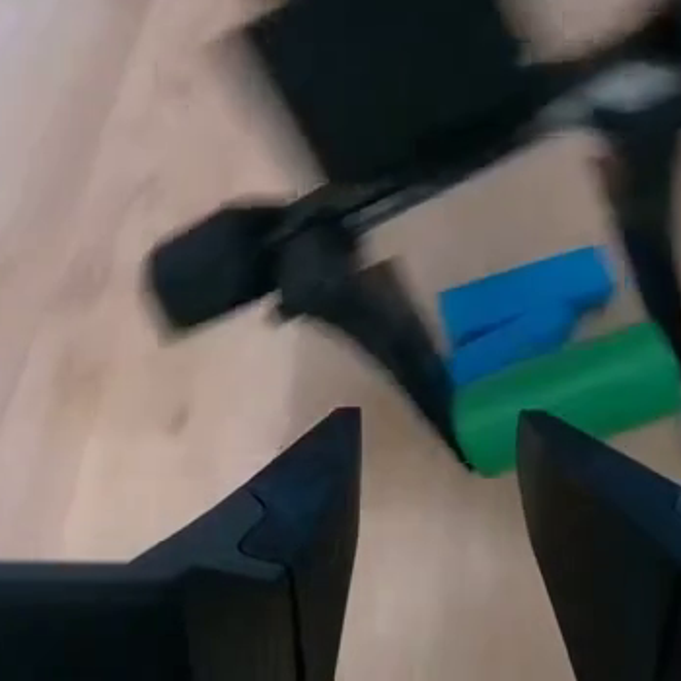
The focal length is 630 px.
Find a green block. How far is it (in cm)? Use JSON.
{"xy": [606, 382], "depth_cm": 17.0}
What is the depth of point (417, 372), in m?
0.184
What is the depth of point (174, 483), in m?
0.279
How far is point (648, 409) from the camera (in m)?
0.168
